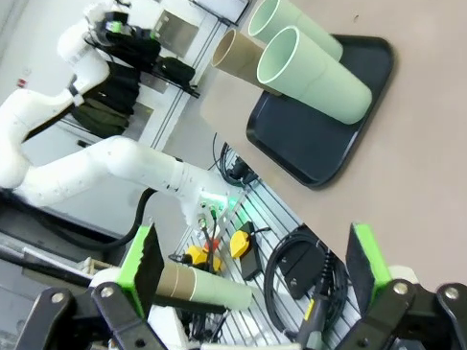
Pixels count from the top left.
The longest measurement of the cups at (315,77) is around 17.4cm.
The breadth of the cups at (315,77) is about 7.5cm.
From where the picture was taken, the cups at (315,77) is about 43.7cm away.
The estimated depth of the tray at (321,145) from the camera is 55.6cm.
